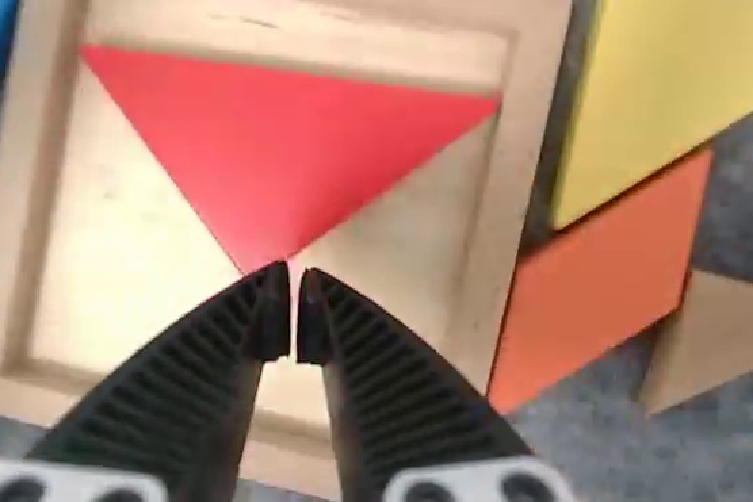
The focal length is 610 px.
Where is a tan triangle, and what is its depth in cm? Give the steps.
Location: (703, 351)
Edge pixels: (691, 397), (728, 279)
Apparent size = sqrt((728 - 691)**2 + (397 - 279)**2) = 124 px
True size ~ 2.6 cm
Depth = focal length * true size / apparent size = 610 * 2.6 / 124 = 12.8 cm
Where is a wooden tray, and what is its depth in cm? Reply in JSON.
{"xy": [98, 253], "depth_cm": 14.8}
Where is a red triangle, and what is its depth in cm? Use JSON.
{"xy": [272, 152], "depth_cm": 13.7}
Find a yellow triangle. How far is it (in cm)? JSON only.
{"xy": [667, 80], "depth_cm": 12.6}
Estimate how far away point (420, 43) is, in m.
0.136
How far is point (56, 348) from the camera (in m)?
0.150
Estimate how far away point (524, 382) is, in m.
0.131
